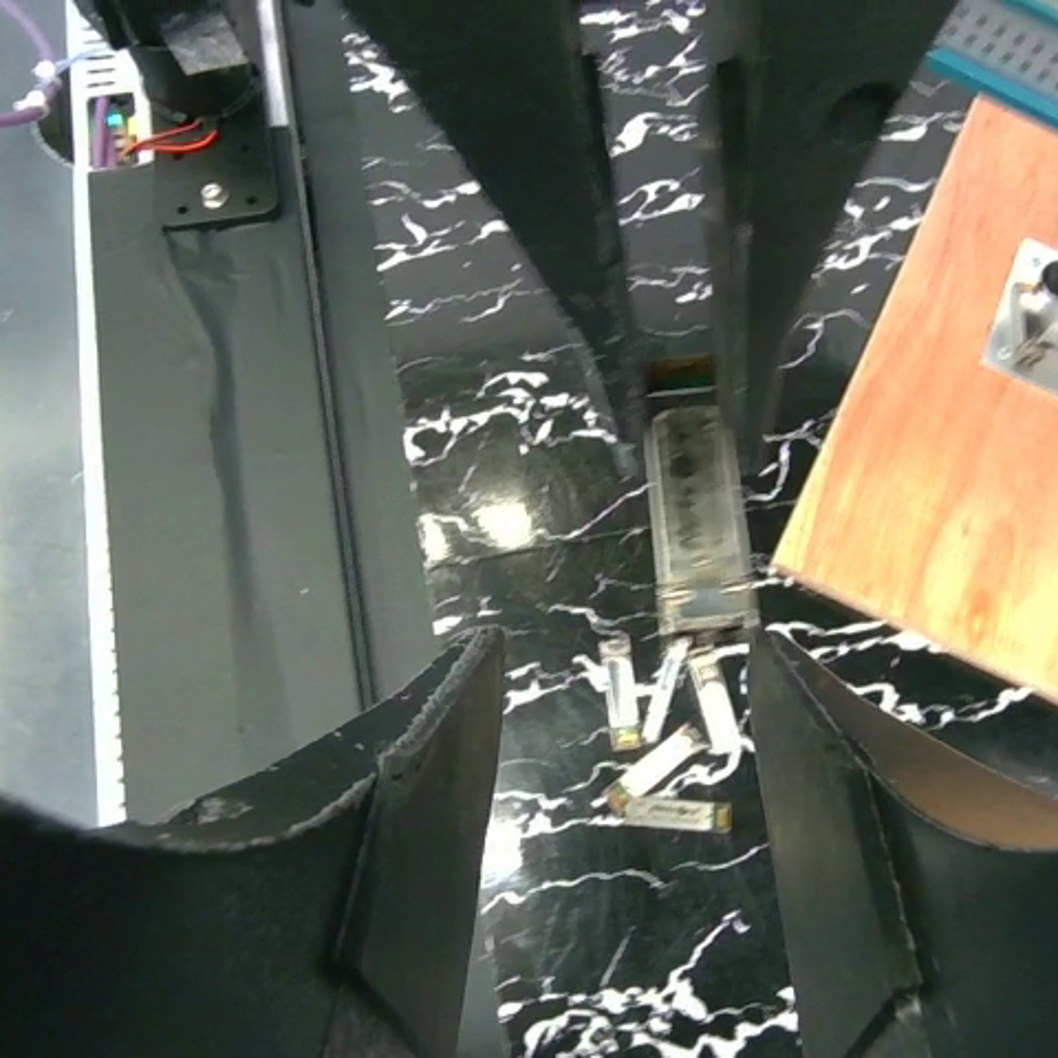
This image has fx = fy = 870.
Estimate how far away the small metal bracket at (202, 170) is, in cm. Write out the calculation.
Real size ≈ 7.0 cm
Opposite edges: (154, 177), (272, 161)
Apparent size = √((272 - 154)² + (177 - 161)²) = 119 px
Depth = focal length × real size / apparent size = 870 × 7.0 / 119 = 51.2 cm
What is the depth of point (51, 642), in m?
0.439
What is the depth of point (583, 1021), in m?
0.408
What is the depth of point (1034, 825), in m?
0.067
